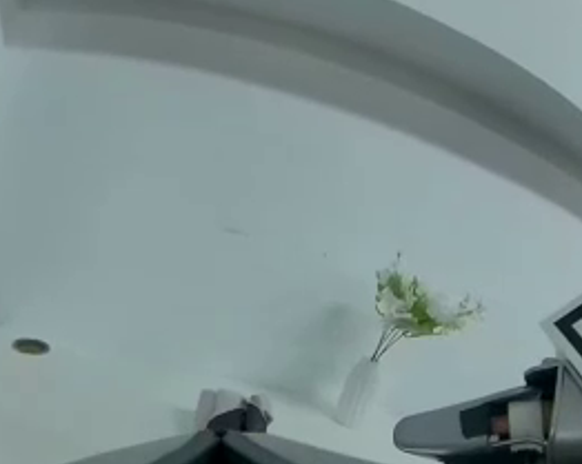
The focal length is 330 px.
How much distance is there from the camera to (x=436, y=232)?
705 mm

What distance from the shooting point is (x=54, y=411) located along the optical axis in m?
0.310

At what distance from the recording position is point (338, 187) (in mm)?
659

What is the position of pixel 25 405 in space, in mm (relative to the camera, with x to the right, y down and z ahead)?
(-319, 213, 295)

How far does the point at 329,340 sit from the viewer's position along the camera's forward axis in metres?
0.648

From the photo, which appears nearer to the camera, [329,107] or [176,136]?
[176,136]

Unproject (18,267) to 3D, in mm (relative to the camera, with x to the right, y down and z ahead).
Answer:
(-524, 60, 514)

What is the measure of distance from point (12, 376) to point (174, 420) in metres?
0.247

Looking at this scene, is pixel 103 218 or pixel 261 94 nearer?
pixel 103 218

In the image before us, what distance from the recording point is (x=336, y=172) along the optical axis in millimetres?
659

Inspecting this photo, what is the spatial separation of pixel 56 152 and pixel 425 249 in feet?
2.506

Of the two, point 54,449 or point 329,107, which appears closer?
point 54,449

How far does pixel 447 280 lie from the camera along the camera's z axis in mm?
709

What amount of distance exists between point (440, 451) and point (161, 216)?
0.547 meters

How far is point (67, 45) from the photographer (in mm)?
548

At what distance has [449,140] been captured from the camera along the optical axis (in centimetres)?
72.0

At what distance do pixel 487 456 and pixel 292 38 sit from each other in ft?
2.348

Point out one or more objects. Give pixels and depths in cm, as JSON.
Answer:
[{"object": "umbrella", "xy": [232, 414], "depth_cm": 35.0}]
